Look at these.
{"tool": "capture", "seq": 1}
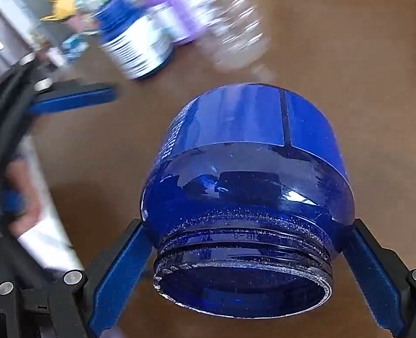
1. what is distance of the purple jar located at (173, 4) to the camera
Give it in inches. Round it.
10
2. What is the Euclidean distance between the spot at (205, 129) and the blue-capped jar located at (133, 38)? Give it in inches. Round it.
9
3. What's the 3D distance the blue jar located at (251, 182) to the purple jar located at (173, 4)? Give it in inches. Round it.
10
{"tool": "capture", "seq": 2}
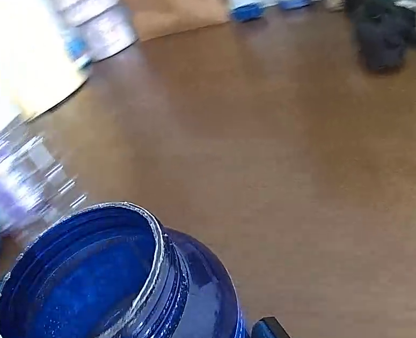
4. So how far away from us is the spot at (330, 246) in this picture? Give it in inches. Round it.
6
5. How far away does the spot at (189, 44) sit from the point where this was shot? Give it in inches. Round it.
20
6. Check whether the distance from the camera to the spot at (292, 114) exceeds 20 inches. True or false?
False.
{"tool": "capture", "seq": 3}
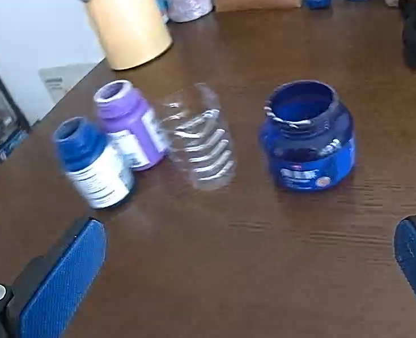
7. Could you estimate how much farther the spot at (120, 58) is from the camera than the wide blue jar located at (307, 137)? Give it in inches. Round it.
14
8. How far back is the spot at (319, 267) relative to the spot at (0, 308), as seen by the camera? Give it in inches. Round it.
8
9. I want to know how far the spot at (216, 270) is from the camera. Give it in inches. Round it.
12
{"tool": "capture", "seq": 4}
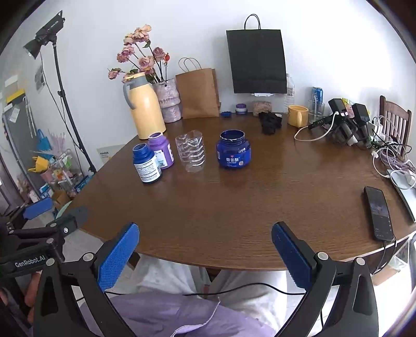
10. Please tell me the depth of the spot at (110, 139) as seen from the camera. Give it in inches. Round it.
45
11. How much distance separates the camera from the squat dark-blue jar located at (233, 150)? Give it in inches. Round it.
15
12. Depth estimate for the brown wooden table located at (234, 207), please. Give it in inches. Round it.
12
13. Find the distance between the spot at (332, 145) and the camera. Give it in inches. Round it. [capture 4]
17
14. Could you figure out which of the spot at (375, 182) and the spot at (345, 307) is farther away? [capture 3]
spot at (375, 182)
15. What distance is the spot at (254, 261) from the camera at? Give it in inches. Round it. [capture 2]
7
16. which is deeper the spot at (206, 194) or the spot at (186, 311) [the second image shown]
spot at (206, 194)
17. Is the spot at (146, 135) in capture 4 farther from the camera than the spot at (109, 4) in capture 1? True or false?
True.
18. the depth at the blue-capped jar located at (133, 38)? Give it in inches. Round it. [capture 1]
10
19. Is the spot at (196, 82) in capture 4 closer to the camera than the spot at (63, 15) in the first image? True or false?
True.
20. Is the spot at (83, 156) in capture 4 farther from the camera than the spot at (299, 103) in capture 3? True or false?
True.
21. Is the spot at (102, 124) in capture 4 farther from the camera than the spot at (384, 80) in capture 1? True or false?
True.
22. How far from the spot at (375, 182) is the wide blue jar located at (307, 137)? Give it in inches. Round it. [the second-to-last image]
4
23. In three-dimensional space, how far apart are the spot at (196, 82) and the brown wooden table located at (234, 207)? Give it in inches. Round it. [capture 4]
27
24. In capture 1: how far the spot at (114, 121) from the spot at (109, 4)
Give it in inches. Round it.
5
